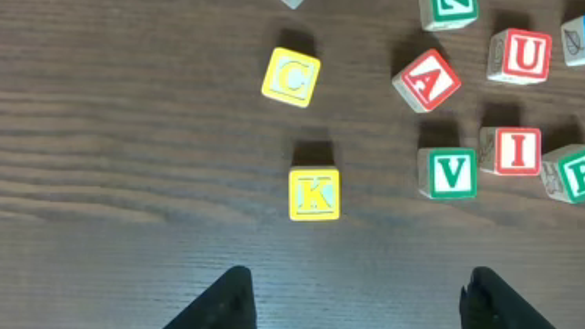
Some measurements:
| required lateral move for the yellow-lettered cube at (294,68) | left |
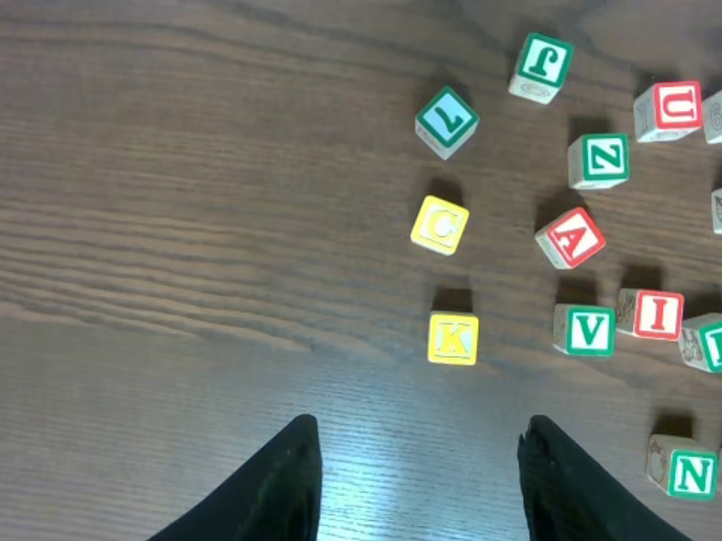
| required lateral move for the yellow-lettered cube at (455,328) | right |
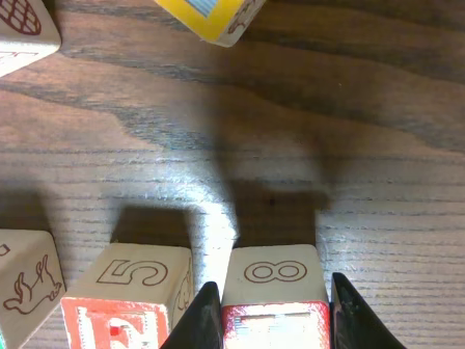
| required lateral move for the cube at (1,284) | left |
